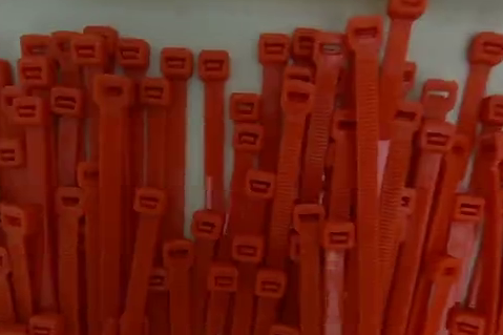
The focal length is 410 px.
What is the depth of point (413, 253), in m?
0.123
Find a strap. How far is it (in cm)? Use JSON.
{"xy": [213, 61], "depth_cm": 12.2}
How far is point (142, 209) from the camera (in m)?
0.123
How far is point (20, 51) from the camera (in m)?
0.121
